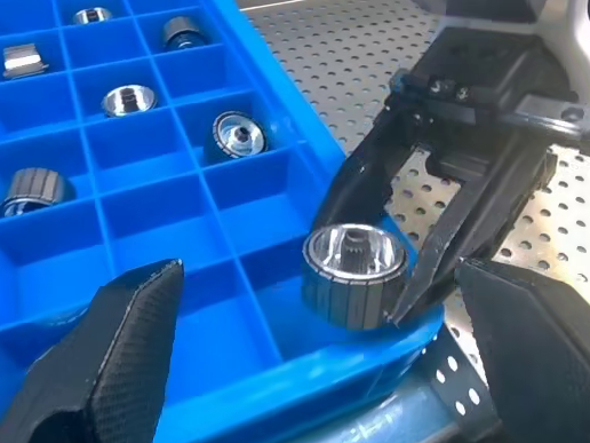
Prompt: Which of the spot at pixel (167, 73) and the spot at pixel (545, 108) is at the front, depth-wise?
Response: The spot at pixel (545, 108)

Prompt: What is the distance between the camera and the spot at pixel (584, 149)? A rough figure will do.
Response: 142 mm

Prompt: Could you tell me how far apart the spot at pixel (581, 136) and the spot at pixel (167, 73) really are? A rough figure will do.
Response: 250 mm

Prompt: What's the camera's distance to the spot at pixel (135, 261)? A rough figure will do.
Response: 230 mm

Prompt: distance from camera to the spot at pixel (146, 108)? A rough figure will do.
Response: 283 mm

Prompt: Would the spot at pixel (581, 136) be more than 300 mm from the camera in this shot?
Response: No

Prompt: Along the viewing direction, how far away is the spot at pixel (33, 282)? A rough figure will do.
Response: 215 mm

